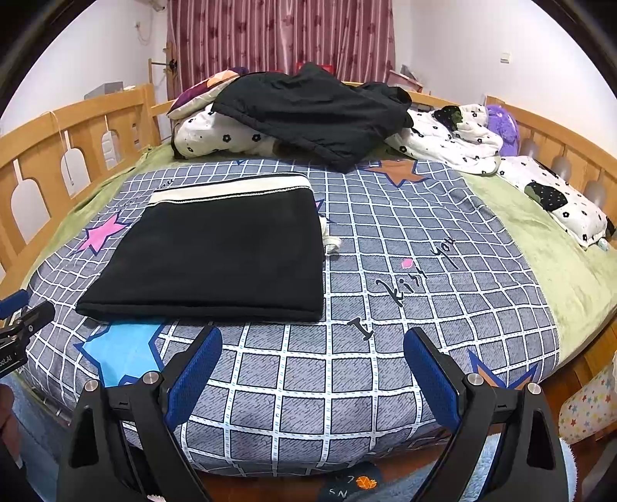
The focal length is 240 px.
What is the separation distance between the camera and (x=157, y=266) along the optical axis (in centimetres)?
25.0

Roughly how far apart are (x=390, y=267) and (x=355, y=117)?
441mm

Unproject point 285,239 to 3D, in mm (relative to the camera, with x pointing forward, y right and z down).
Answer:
(282, -33, -28)

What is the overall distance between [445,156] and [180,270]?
84.7cm

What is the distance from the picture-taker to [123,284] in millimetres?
226

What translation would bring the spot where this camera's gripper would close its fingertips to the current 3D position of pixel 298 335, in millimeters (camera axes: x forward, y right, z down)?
(98, -15, 34)

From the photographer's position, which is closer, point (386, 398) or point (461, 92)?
point (386, 398)

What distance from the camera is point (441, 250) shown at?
1.092 ft

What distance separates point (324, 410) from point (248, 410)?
6.4 centimetres

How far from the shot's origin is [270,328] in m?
0.233

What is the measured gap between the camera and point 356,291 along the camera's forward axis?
270 millimetres

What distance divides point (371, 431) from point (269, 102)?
703mm

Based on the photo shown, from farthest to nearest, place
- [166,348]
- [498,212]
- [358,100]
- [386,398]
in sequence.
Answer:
1. [358,100]
2. [498,212]
3. [166,348]
4. [386,398]

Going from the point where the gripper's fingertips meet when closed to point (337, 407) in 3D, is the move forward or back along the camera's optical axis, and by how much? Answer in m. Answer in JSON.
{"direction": "forward", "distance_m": 0.046}

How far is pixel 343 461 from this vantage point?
155mm

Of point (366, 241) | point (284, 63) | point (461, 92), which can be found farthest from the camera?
point (284, 63)

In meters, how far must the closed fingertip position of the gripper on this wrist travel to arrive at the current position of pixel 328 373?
0.095

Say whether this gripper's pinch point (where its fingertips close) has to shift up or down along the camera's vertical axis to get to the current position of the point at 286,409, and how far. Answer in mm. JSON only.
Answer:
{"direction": "down", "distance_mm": 86}

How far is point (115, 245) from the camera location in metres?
0.345

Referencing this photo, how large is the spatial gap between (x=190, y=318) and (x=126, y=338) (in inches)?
3.53

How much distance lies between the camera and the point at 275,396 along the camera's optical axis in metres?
0.180

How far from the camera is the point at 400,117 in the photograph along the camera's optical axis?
0.571 metres

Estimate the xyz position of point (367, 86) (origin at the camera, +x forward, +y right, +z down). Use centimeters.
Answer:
(79.0, 23.2, -74.9)

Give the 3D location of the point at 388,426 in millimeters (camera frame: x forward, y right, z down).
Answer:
(161, 64, 139)

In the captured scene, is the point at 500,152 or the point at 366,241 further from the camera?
the point at 500,152

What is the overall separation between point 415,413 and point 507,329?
16.0cm

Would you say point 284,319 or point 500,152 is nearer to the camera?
point 284,319
